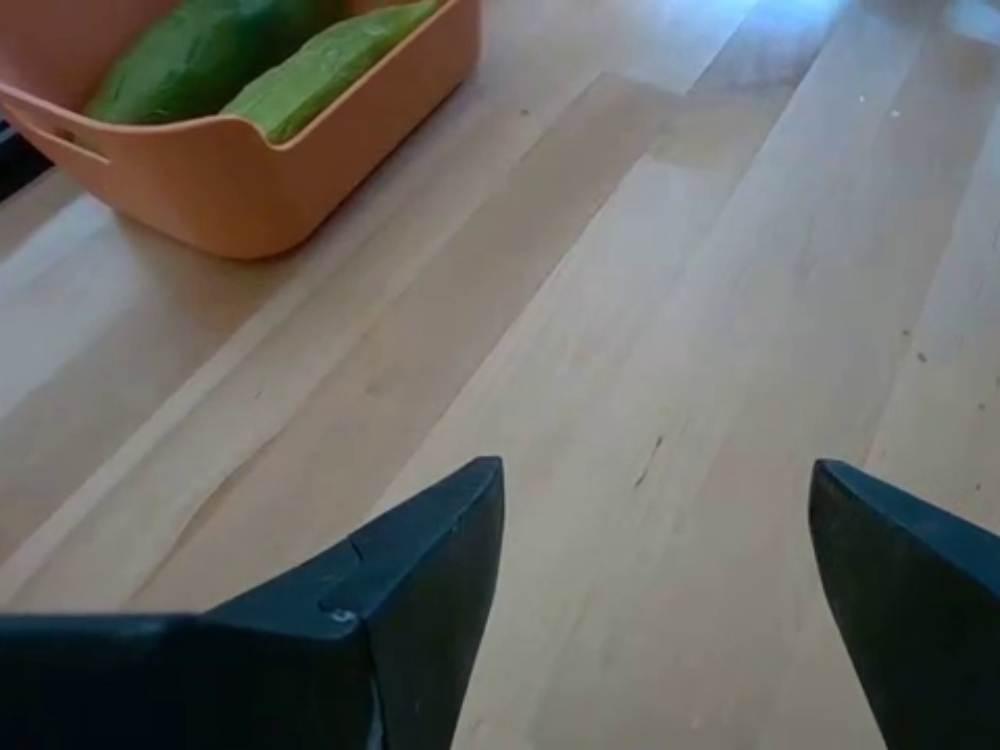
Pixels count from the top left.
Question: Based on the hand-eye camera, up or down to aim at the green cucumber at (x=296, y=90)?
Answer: Up

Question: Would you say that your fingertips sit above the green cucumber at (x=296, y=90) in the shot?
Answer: No

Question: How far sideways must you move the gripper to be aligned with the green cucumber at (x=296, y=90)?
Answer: Left: 13.1 cm

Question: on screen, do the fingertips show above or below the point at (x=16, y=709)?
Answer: Above

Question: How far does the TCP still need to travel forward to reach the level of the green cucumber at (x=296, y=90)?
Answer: 20.1 cm

